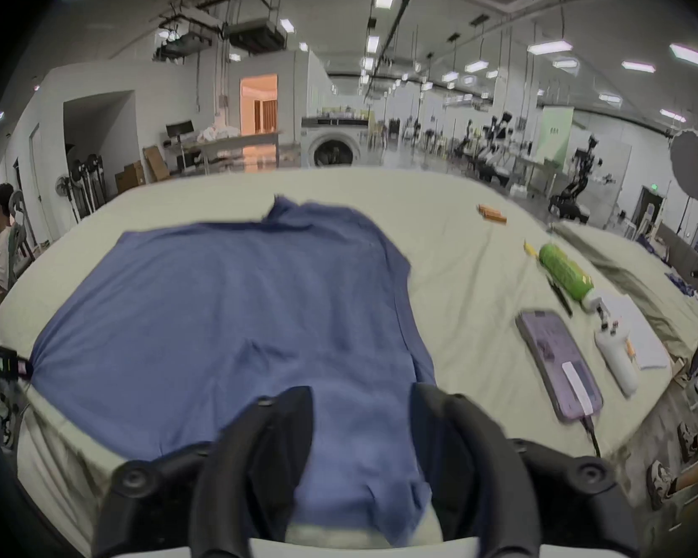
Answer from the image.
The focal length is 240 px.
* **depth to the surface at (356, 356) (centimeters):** 22.8
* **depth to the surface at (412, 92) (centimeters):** 586.6
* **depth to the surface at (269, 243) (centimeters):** 41.2
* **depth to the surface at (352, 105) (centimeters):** 630.8
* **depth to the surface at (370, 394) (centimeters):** 19.4
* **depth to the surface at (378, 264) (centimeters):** 35.7
